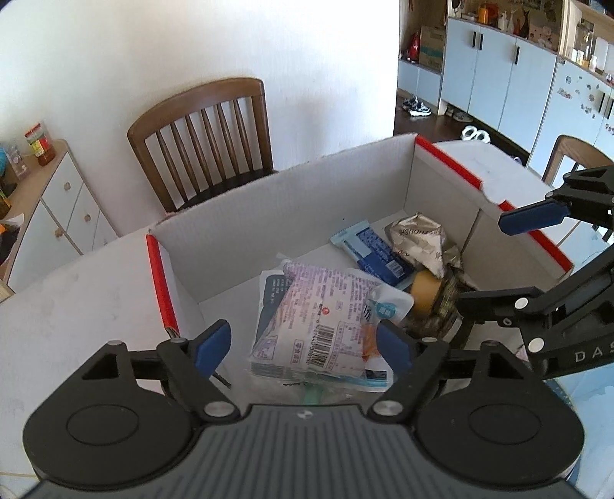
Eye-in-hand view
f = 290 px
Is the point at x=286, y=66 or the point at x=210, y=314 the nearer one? the point at x=210, y=314
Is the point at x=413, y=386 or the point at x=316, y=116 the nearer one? the point at x=413, y=386
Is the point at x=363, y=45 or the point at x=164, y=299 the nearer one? the point at x=164, y=299
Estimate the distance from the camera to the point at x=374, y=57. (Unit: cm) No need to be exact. 91 cm
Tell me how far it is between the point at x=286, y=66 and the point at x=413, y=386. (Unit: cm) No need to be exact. 103 cm
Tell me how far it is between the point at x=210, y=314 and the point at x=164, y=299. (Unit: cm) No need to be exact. 11 cm
